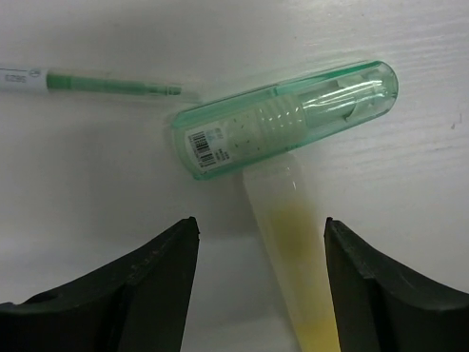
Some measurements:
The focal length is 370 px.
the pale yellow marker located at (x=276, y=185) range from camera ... 156 millimetres
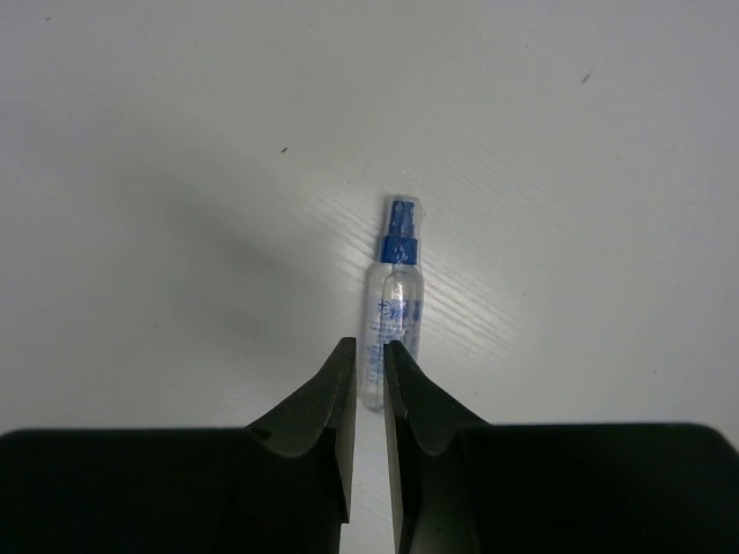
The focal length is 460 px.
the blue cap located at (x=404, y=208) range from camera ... 270 millimetres
